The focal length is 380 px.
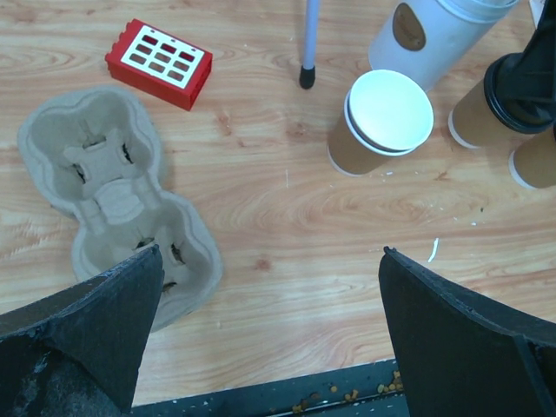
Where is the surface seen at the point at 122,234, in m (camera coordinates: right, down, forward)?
(-0.131, 0.022, 0.316)

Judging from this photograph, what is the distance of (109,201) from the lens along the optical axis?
303 mm

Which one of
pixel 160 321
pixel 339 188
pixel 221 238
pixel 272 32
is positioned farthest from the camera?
pixel 272 32

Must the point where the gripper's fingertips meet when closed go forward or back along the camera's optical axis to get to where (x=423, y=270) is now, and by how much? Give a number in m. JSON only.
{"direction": "back", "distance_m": 0.032}

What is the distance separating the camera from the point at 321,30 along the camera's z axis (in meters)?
0.515

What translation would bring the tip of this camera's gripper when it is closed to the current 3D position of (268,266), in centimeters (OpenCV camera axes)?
(-0.8, 4.3, 25.2)

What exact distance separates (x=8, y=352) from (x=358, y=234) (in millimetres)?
399

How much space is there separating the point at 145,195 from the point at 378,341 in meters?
0.281

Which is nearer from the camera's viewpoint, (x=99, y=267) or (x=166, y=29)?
(x=99, y=267)

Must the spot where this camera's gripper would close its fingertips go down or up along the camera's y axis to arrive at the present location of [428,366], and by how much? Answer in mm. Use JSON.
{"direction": "down", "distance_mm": 25}

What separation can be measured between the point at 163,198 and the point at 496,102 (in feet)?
1.163

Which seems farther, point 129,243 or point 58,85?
point 58,85

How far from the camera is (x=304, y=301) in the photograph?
39.8 centimetres

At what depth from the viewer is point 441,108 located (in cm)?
52.1

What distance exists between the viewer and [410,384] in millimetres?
115

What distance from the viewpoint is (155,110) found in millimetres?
426

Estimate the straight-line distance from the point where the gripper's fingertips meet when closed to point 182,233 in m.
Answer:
0.185

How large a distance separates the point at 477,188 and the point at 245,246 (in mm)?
317

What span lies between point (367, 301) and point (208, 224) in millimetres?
194

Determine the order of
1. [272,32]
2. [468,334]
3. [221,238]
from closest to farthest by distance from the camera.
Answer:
[468,334], [221,238], [272,32]

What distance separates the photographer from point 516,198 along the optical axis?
19.77 inches

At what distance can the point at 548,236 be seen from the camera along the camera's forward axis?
495 mm

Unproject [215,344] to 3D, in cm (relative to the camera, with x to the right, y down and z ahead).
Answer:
(-6.2, 13.3, 36.6)

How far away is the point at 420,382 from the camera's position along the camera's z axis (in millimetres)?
108

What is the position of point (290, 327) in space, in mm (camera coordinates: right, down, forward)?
(13, 122, 387)

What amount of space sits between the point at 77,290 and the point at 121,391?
0.109 feet
